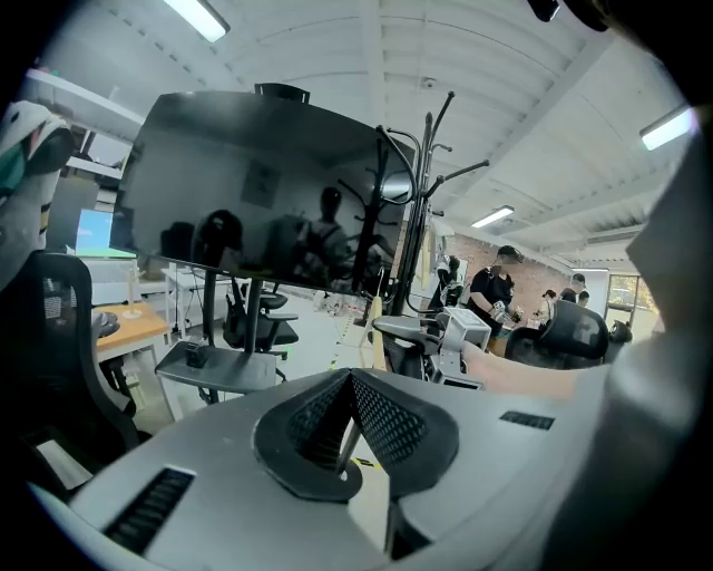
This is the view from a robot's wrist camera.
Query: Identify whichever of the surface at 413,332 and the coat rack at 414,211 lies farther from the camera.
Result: The coat rack at 414,211.
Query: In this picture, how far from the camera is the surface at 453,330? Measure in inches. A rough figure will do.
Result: 9 in.
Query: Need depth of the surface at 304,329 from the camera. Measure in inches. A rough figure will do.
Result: 98 in.
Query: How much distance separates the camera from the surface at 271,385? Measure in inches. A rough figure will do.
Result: 21 in.
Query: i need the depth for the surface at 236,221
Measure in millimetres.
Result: 468 mm.
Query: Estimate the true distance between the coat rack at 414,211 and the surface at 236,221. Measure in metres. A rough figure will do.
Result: 0.57 m.
